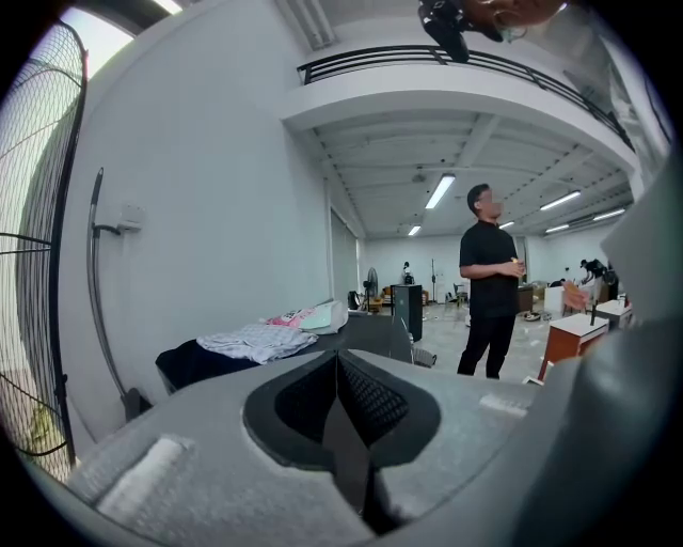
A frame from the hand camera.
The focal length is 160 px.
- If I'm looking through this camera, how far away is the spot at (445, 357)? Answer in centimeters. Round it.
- 195 cm
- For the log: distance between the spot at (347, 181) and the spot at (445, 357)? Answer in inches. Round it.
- 127 in
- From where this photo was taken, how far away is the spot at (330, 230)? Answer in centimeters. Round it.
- 214 cm
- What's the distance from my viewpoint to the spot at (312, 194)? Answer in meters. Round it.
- 1.71 m
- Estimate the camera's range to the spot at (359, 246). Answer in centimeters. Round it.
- 517 cm
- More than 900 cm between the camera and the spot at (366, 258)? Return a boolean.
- false
